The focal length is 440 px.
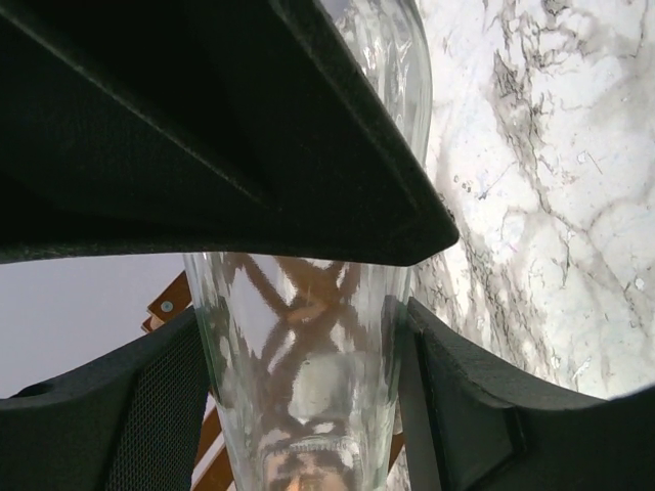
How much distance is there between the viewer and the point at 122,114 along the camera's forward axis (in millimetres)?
62

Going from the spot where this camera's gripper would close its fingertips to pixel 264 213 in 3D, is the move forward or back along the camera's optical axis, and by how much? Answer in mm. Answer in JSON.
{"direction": "back", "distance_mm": 72}

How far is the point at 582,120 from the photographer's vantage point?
272 millimetres

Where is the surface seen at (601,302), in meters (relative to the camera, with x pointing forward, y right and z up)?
(0.257, 0.160, -0.033)

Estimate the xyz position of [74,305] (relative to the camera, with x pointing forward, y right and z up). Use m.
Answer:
(0.636, -0.367, -0.087)

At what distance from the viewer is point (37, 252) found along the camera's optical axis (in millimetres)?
67

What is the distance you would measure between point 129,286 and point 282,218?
0.670 m

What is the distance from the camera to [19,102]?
5.9cm

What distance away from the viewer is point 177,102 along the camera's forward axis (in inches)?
2.47

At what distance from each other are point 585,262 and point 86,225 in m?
0.277

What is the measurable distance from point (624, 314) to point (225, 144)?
0.259m

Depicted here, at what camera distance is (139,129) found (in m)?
0.064

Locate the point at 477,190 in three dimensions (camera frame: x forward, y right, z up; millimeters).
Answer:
(352, 119, 43)

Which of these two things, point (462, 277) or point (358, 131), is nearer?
point (358, 131)

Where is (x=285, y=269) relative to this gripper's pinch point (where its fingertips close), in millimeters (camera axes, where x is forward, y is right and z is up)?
(-36, -4, 15)

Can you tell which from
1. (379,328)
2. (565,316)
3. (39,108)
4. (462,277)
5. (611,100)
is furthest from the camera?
(462,277)

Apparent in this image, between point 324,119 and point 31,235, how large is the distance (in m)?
0.048

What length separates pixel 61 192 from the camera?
68mm

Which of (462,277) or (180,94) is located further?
(462,277)

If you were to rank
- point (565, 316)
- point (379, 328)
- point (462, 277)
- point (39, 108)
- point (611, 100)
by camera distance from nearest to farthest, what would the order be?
point (39, 108), point (379, 328), point (611, 100), point (565, 316), point (462, 277)

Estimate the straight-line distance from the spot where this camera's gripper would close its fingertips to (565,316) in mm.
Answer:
205

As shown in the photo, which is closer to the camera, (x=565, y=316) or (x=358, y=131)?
(x=358, y=131)

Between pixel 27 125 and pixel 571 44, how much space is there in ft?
1.036

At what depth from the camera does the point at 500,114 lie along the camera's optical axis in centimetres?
33.3

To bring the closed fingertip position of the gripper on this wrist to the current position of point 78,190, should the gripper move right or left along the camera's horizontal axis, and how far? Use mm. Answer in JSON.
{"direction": "left", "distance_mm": 31}

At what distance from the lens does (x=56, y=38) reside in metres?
0.055
